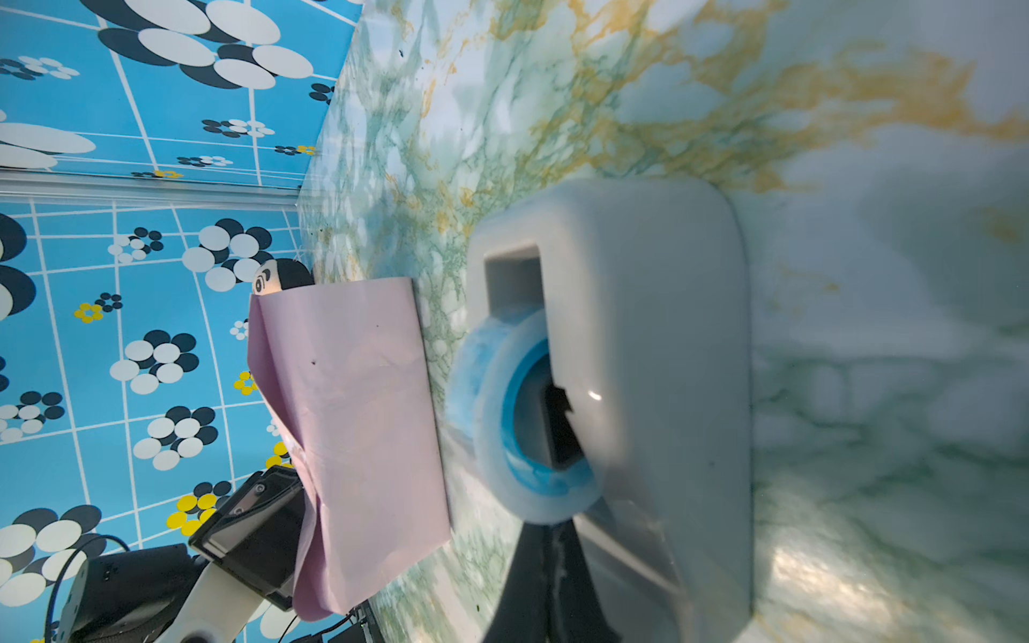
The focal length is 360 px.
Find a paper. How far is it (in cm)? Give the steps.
Position in the image: (334, 353)
Edges: (323, 284), (379, 589)
Apparent size = √((379 - 323)² + (589 - 284)²) = 310 px
Actual size ≈ 18.0 cm
Depth = focal length · actual size / apparent size = 360 · 18.0 / 310 = 20.9 cm
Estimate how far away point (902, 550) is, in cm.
7.1
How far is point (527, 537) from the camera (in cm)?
7.8
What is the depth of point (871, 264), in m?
0.070
